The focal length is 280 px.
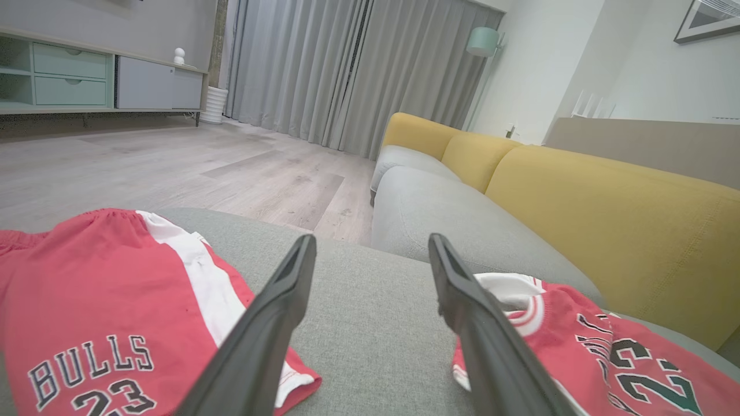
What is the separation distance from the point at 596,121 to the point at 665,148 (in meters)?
0.452

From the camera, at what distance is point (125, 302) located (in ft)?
0.685

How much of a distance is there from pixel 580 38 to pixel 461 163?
1.021 m

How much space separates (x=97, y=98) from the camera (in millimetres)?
1549

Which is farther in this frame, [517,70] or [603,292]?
[517,70]

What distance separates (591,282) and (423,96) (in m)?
3.157

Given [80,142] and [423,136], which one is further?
[423,136]

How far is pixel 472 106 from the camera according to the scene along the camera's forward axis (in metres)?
3.310

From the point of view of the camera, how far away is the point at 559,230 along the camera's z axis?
3.215 ft

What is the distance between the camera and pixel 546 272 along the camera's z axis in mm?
681

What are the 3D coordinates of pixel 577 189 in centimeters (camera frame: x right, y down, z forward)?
(72.3, -11.0, 96.6)

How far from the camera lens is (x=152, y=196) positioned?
1.160m

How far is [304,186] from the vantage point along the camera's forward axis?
1867 mm

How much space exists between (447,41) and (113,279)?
3.830 metres

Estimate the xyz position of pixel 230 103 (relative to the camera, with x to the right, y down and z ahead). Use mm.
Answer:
(-1721, -1464, 3472)

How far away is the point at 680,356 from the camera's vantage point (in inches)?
12.45

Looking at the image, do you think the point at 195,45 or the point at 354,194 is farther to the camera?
the point at 195,45

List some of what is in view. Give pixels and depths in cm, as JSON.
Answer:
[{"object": "jersey", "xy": [606, 357], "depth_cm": 27.1}, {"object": "shorts", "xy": [86, 289], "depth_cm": 20.6}]
